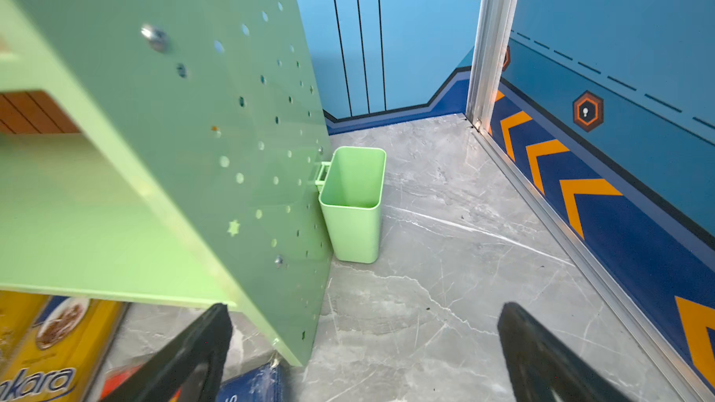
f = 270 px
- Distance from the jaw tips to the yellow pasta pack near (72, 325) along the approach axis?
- About 11.7 cm.
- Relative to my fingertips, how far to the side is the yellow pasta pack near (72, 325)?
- Left: 30.7 cm.
